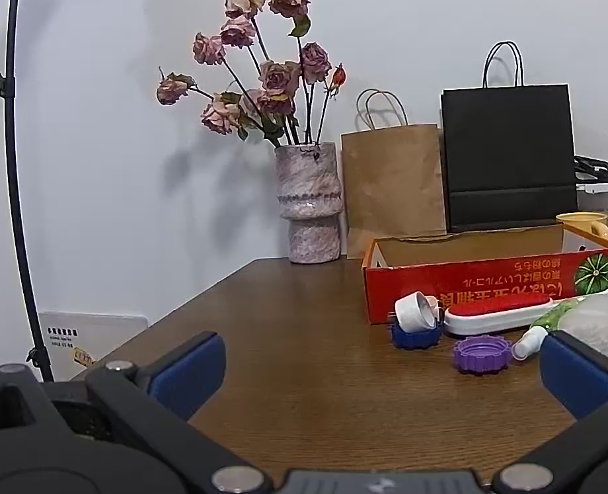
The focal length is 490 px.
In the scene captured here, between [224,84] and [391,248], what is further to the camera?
[224,84]

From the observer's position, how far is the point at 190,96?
3.686 ft

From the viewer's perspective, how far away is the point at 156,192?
1.190 metres

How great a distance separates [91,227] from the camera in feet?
4.144

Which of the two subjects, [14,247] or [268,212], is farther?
[14,247]

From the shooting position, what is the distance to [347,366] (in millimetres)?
481

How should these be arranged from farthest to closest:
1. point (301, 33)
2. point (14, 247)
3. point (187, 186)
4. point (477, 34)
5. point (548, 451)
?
1. point (14, 247)
2. point (187, 186)
3. point (477, 34)
4. point (301, 33)
5. point (548, 451)

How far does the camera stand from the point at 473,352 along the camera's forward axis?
417mm

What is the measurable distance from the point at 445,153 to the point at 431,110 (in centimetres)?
13.0

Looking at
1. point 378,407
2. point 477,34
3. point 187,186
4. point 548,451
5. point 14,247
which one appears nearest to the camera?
point 548,451

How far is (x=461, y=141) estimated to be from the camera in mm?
886

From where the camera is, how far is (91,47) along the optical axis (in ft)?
3.858

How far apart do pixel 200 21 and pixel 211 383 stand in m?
1.134

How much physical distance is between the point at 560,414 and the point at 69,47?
4.598 ft

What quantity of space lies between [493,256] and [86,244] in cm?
104.7

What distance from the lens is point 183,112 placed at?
1.136 metres

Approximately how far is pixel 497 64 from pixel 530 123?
0.178m

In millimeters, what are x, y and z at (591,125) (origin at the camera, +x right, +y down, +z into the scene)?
(609, -258, 901)

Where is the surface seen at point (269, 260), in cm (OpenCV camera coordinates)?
(-7.4, 3.0, 107.3)

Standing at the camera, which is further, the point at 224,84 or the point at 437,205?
the point at 224,84

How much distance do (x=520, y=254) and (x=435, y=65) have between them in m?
0.463

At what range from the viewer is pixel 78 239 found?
128.2 cm

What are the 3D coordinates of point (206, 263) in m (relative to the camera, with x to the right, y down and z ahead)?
(-0.238, 0.041, 1.189)
